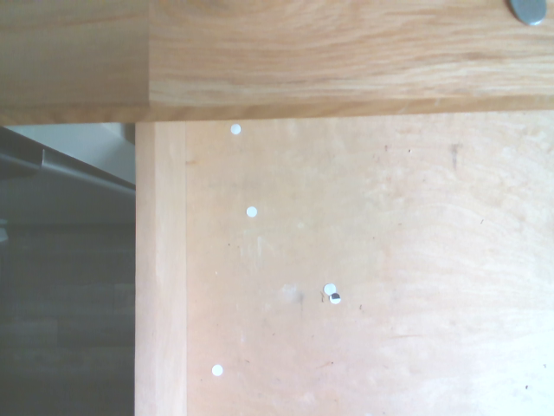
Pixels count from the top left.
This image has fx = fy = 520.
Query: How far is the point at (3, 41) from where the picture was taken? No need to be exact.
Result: The point at (3, 41) sits about 0.22 m away.
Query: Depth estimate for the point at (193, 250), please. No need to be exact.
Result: I'd say 0.39 m.
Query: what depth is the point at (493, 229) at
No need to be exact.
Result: About 0.39 m from the camera.
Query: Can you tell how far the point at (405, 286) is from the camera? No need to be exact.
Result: Estimated at 0.39 m.
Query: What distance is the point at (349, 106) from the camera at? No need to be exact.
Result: 0.21 m, roughly.
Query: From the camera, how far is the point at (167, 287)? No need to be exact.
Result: The depth is 0.34 m.
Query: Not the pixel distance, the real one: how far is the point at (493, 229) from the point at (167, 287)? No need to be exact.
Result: That's roughly 0.24 m.
